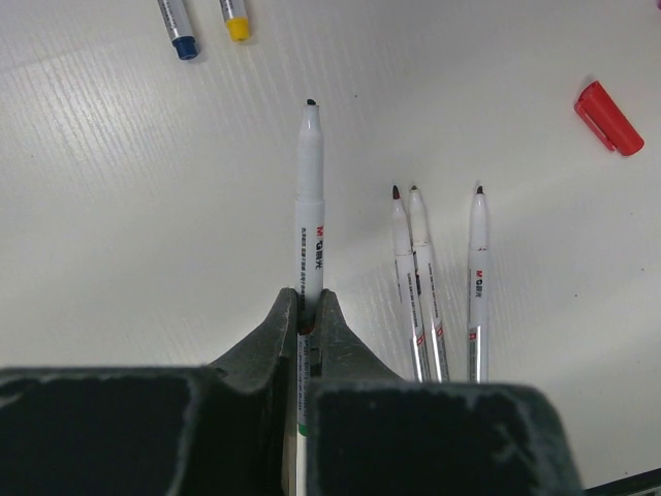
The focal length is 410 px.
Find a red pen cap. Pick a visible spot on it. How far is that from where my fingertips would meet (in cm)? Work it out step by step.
Where the fingertips would meet: pixel (332, 302), depth ≈ 14.9 cm
Red pen cap: pixel (607, 118), depth ≈ 20.0 cm
Ahead = object depth − fingertip depth = 20.0 − 14.9 = 5.1 cm
Right of the fingertips ≈ 13.8 cm
Down from the fingertips ≈ -8.5 cm
Straight-line distance = √(ahead² + right² + down²) = √(5.1² + 13.8² + (-8.5)²) = 17.0 cm
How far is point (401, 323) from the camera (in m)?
0.223
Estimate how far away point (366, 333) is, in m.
0.224
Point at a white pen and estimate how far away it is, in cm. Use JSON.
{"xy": [310, 196], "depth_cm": 13.1}
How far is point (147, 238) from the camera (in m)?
0.207
